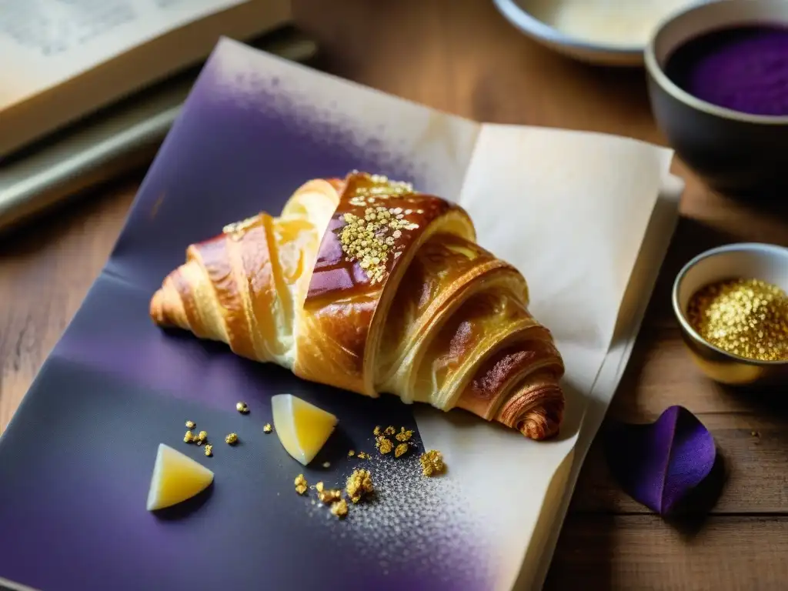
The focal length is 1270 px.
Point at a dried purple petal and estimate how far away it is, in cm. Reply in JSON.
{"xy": [660, 458], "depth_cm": 41.6}
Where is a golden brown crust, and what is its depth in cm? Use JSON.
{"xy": [374, 302], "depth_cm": 41.7}
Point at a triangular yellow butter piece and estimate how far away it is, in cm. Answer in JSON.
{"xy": [301, 426], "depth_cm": 42.7}
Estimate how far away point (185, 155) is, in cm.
50.7
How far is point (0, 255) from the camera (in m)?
0.500
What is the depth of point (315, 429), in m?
0.428
